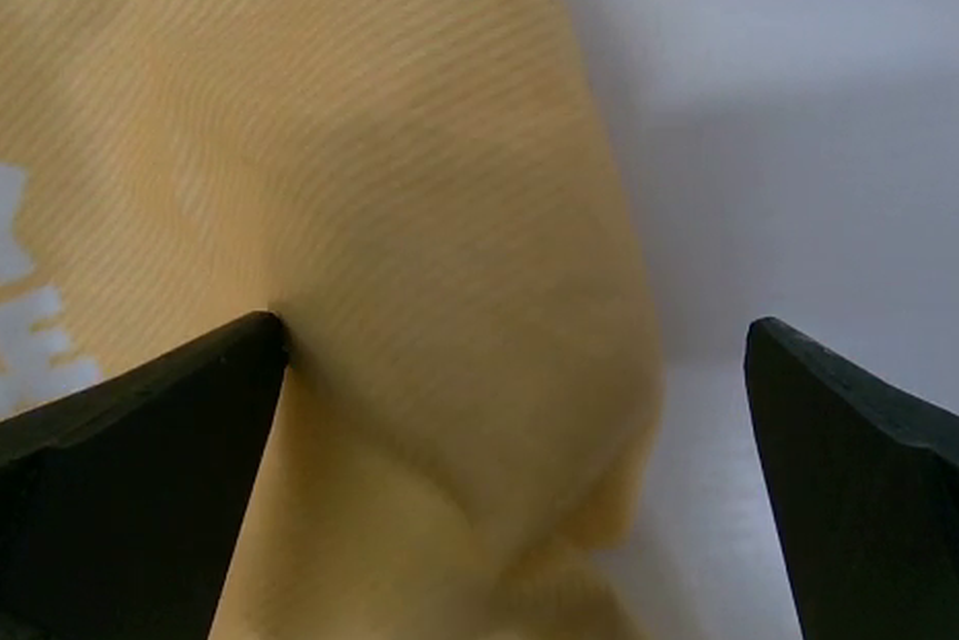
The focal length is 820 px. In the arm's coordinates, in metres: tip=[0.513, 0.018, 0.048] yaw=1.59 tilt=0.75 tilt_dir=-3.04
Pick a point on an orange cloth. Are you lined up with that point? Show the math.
Orange cloth: at (276, 52)
Going straight down, the gripper lands at: (498, 339)
Error right in the image ≈ -0.037 m
Error up in the image ≈ 0.051 m
Image right, in the arm's axes = (cos(yaw), sin(yaw)) = (cos(1.59), sin(1.59)) = (-0.019, 1.000)
Image up, in the arm's axes = (-sin(yaw), cos(yaw)) = (-1.000, -0.019)
Move = error right * image right + error up * image up = -0.037 * (-0.019, 1.000) + 0.051 * (-1.000, -0.019) = (-0.050, -0.038) m
Target = tip + move = (0.513, 0.018) + (-0.050, -0.038) = (0.463, -0.020) m
Distance to move = sqrt((-0.050)^2 + (-0.038)^2) = 0.063 m
Lined up (within 0.02 m)? 0.063 >= 0.02, so no
